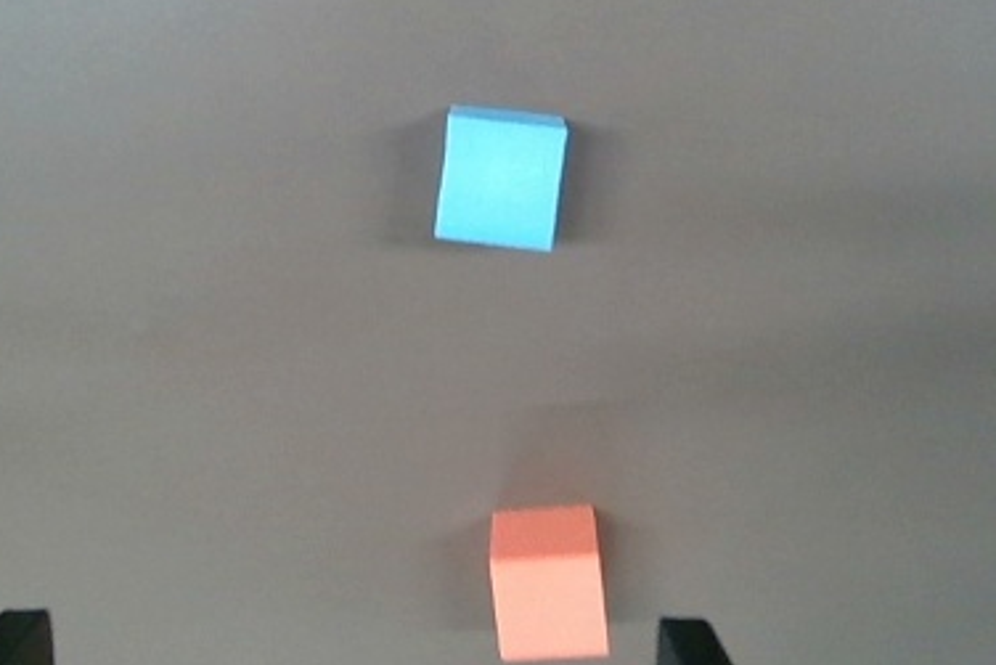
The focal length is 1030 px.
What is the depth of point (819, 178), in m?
0.55
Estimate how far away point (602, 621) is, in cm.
57.0
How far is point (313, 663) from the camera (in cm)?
65.4
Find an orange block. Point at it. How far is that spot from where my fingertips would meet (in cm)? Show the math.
Where the fingertips would meet: pixel (365, 639), depth: about 16.4 cm
Orange block: pixel (547, 568), depth: about 56.5 cm
Forward = object depth - fingertip depth = 56.5 - 16.4 = 40.1 cm
Right of the fingertips: about 7.4 cm
Down from the fingertips: about 10.7 cm
Distance = sqrt(forward^2 + right^2 + down^2) = sqrt(40.1^2 + 7.4^2 + 10.7^2) = 42.2 cm
